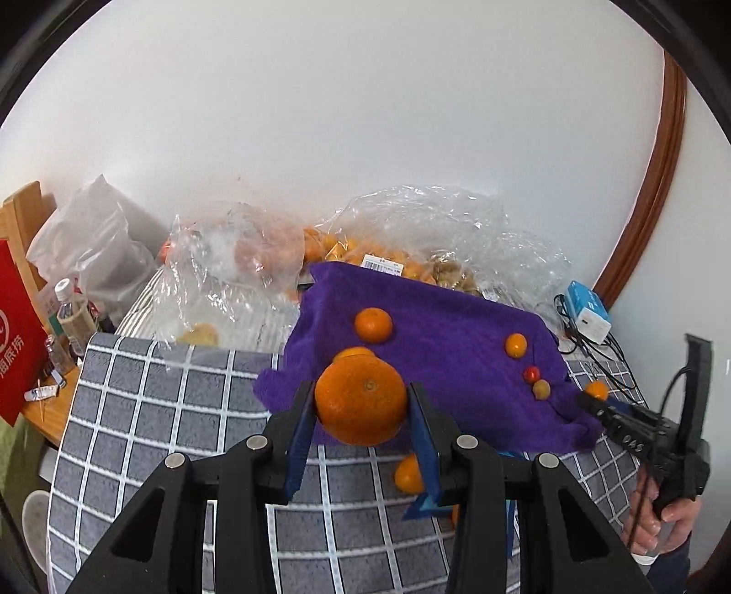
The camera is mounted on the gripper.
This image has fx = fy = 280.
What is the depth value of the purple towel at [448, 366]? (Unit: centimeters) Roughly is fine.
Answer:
It's about 31 cm away.
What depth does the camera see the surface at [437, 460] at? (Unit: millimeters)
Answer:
It's 70 mm away.
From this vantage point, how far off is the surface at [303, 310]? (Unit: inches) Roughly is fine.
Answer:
Depth: 11 in.
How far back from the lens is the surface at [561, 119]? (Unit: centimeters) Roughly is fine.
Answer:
Looks like 32 cm.
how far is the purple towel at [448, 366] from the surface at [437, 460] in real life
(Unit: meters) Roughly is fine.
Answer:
Just about 0.25 m.
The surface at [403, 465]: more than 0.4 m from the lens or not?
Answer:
nope
